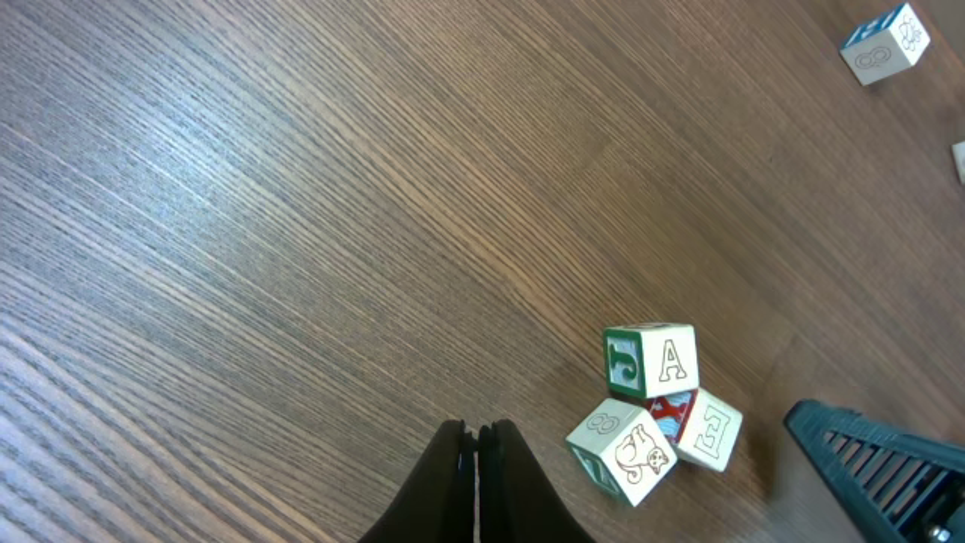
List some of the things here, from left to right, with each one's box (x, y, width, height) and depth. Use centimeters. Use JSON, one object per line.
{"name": "white alphabet block", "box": [565, 398, 112, 107], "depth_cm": 20.5}
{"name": "white alphabet block", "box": [603, 323, 97, 75], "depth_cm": 21.5}
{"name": "white alphabet block", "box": [645, 389, 98, 83], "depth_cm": 22.2}
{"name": "white alphabet block", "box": [840, 3, 90, 83], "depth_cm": 30.3}

